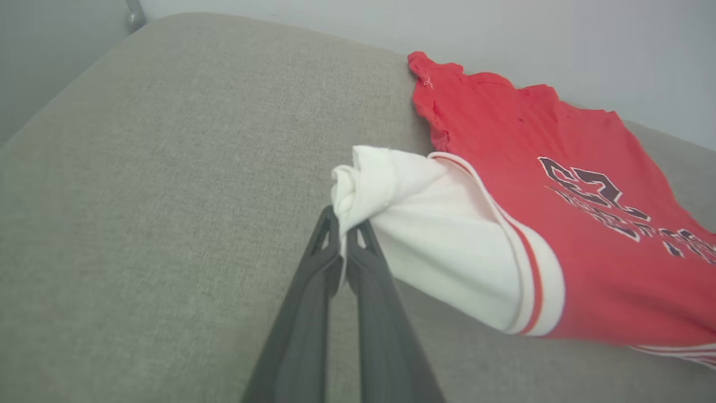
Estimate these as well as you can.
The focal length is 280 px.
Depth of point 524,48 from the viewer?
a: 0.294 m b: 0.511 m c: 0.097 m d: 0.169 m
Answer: b
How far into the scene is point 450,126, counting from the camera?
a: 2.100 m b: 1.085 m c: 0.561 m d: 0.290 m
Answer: d
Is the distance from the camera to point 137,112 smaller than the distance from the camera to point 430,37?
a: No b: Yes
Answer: b
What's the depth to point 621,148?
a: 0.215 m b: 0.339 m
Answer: b
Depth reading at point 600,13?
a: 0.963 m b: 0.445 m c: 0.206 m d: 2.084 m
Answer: b
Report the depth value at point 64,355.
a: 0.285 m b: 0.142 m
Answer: b
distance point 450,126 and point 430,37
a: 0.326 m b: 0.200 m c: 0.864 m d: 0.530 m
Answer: a
